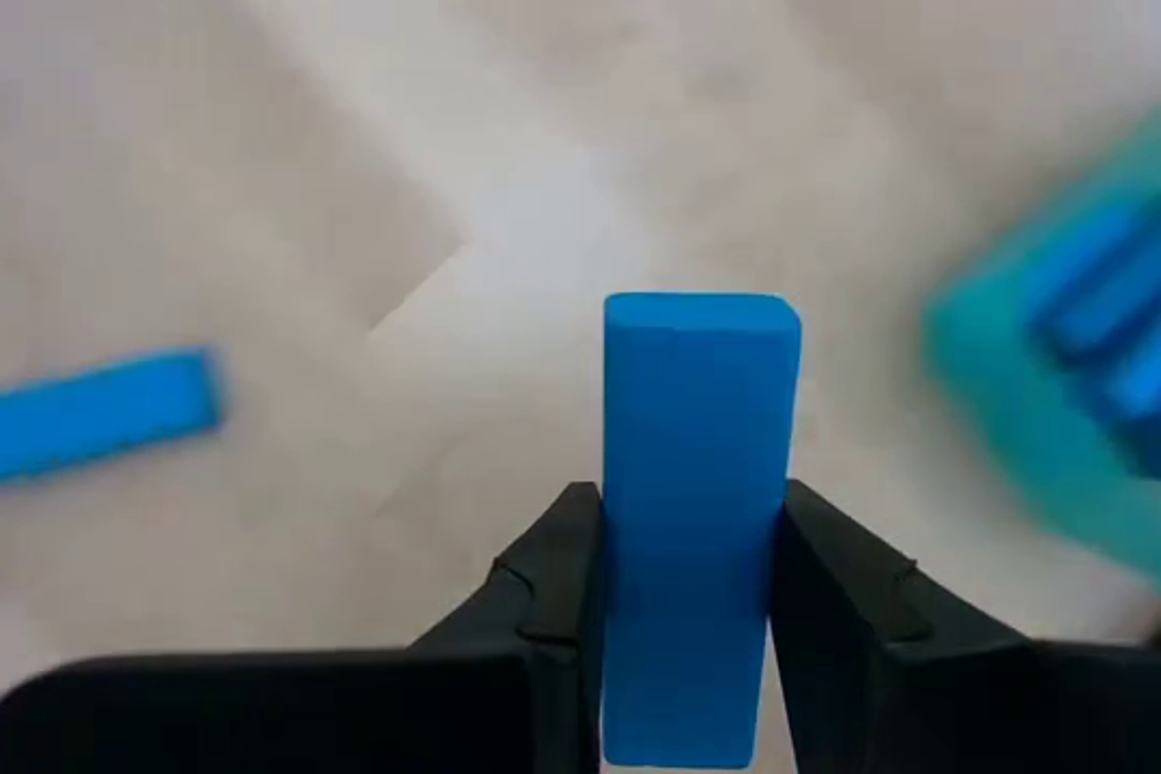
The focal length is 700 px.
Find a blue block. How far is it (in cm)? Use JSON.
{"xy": [48, 426], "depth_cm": 20.3}
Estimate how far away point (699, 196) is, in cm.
24.4
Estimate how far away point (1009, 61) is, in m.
0.258
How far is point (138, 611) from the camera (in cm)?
22.0
